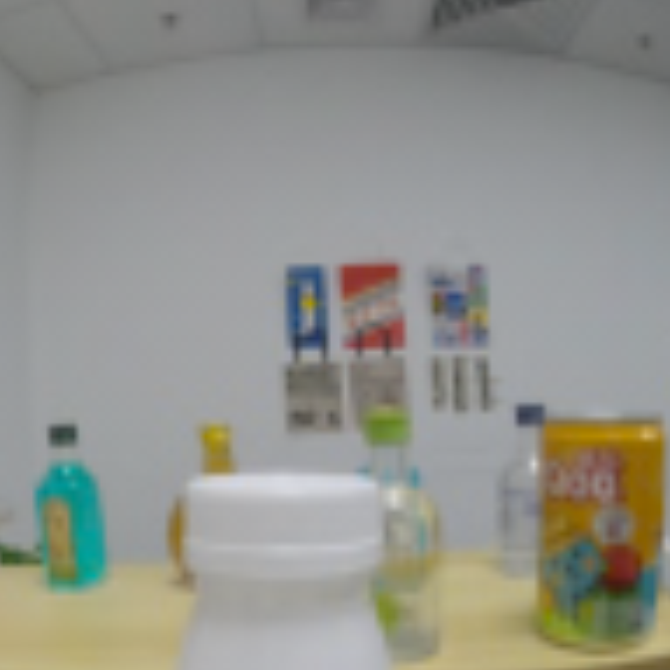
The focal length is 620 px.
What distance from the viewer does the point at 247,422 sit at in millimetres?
2036

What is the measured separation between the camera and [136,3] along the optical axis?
5.861ft

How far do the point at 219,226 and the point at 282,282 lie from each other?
0.305m

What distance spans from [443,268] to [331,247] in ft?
1.277

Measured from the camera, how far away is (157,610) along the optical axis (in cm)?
28.1

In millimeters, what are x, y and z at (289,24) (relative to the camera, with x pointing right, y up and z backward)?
(-128, 1185, -2060)

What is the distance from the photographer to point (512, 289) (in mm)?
2112

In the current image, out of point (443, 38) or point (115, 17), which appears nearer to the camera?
point (115, 17)

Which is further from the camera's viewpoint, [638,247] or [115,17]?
[638,247]

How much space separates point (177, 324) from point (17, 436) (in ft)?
2.258

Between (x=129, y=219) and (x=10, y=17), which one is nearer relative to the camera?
(x=10, y=17)

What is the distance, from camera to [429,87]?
2215 millimetres

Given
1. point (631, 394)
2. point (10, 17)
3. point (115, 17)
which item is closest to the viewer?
point (10, 17)

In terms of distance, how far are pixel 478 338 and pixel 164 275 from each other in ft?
3.632

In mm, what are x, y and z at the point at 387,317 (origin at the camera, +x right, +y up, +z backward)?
(179, 64, -2087)

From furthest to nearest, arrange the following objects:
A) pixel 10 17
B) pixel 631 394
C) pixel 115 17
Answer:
pixel 631 394
pixel 115 17
pixel 10 17

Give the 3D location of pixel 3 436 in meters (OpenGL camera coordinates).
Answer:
(-1.093, -0.291, -1.793)

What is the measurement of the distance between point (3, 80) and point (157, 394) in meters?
1.376

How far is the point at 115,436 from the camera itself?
2026mm

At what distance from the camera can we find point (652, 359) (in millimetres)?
2098

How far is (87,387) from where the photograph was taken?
2047mm

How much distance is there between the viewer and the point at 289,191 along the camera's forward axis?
214.5cm
